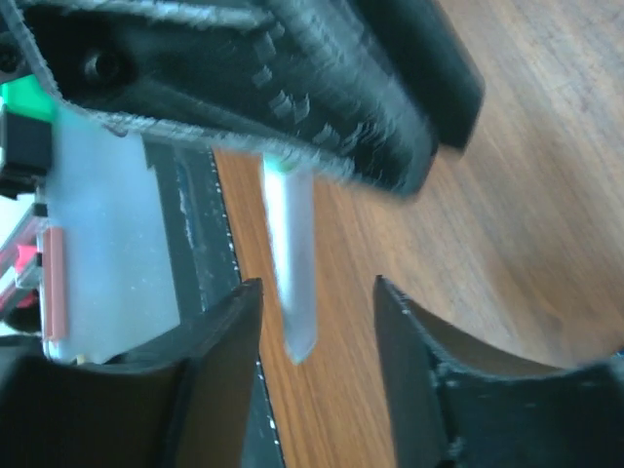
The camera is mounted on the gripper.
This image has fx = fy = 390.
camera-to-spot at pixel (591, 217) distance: 21.5 centimeters
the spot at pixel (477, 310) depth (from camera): 25.0 centimeters
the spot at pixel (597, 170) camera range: 21.4 centimeters
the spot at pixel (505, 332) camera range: 23.9 centimeters
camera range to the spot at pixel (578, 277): 21.7 centimeters
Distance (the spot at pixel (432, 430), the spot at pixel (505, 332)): 19.6 centimeters
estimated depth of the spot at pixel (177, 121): 7.6 centimeters
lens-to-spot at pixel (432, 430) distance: 7.0 centimeters
